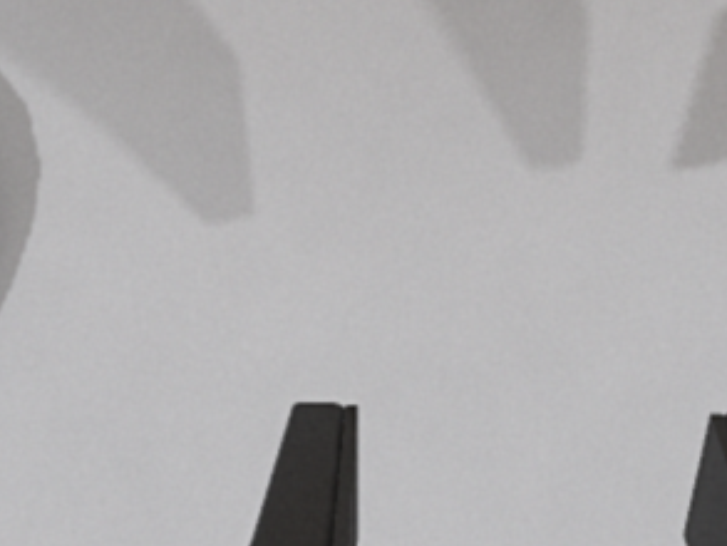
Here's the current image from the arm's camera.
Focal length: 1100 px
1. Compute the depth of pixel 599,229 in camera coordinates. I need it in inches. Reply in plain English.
From the lens, pixel 599,229 is about 6.2 inches away.
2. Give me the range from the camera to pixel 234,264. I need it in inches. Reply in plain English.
The distance from the camera to pixel 234,264 is 6.1 inches.
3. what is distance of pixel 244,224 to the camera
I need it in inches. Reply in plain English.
The z-distance from the camera to pixel 244,224 is 6.0 inches.
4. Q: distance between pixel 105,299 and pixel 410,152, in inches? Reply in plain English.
The 3D distance between pixel 105,299 and pixel 410,152 comes to 1.8 inches.
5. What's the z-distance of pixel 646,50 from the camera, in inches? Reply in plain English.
From the lens, pixel 646,50 is about 5.8 inches away.
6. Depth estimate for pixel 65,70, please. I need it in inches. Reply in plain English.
Relative to the camera, pixel 65,70 sits at a depth of 5.5 inches.
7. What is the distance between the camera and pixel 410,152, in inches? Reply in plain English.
From where the picture was taken, pixel 410,152 is about 5.9 inches away.
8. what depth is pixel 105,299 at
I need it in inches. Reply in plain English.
From where the picture was taken, pixel 105,299 is about 6.1 inches away.
